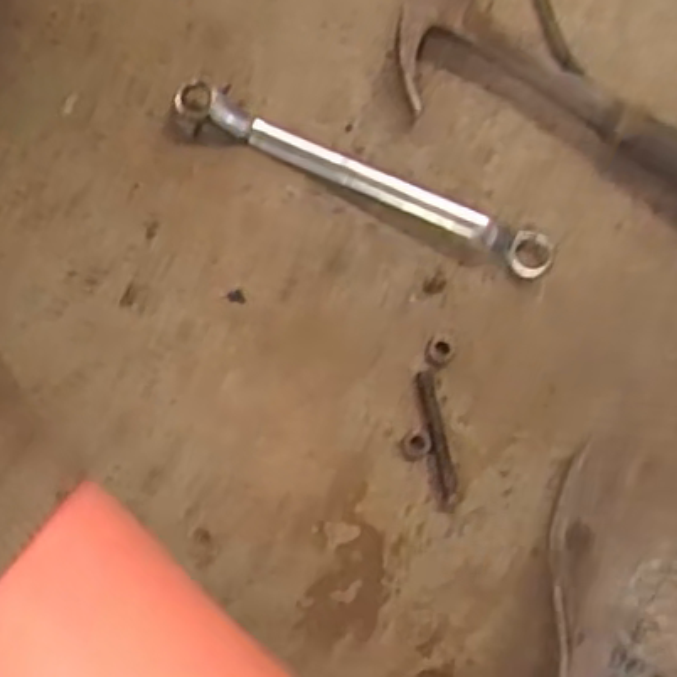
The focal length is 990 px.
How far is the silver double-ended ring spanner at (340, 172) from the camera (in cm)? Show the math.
Endpoints: (172, 97), (549, 266)
True span ≈ 25.8 cm
Span in pixels = √((549 − 172)² + (266 − 97)²) = 413 px
Distance from the camera = focal length × true span / span in pixels = 990 × 25.8 / 413 = 61.8 cm
